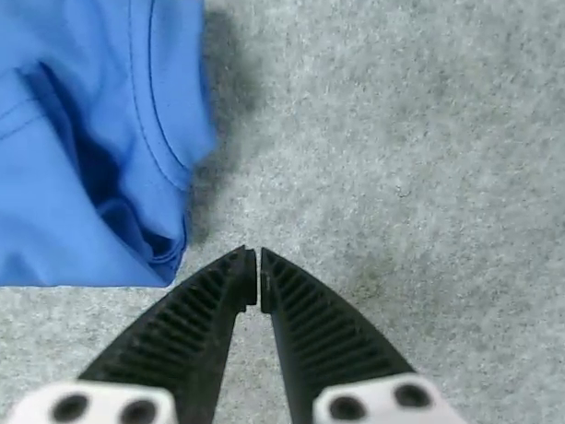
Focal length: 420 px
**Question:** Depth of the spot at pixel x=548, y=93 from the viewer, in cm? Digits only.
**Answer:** 16.7

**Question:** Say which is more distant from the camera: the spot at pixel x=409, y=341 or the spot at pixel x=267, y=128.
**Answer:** spot at pixel x=409, y=341

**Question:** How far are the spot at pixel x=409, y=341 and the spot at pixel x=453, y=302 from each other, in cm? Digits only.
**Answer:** 3.0

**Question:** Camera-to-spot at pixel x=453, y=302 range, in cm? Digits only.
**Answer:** 20.6

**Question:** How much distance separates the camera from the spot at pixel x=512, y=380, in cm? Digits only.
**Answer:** 22.5

